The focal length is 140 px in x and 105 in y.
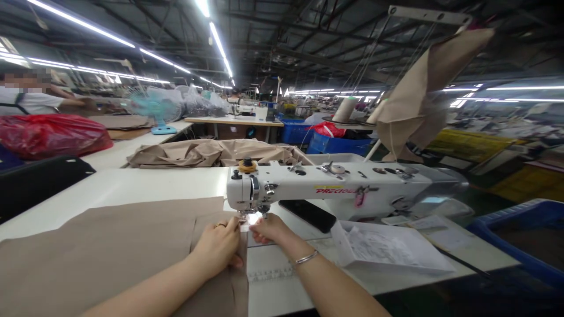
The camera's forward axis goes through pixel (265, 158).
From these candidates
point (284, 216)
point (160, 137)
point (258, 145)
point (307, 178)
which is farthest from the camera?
point (160, 137)

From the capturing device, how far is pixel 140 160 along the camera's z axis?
0.58 metres

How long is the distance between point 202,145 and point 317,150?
1.35m

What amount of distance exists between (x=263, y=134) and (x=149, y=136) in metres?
1.41

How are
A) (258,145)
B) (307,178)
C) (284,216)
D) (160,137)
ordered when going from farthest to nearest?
1. (160,137)
2. (258,145)
3. (284,216)
4. (307,178)

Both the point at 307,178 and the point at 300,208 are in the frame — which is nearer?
the point at 307,178

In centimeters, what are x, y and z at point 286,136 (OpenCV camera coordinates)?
(30.3, -41.5, 194.4)

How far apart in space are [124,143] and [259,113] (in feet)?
4.64

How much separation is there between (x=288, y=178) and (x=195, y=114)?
69.31 inches

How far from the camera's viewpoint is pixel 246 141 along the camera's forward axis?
812 millimetres

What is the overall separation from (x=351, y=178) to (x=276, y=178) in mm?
158

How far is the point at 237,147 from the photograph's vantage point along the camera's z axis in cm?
79.1

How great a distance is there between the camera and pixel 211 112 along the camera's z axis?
1.74 metres

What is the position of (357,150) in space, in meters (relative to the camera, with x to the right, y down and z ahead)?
(1.054, -0.124, 1.566)

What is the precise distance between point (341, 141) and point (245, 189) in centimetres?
156.4

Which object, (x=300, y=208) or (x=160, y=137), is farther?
(x=160, y=137)

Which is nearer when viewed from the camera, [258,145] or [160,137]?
[258,145]

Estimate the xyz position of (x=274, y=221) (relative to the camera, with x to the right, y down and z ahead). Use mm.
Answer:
(22, 190, 314)

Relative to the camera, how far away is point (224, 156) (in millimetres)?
715

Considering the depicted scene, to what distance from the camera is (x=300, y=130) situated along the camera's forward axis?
1.90 meters

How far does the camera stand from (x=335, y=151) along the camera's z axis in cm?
157.4

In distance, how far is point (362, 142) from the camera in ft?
5.01

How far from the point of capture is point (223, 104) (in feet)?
5.63
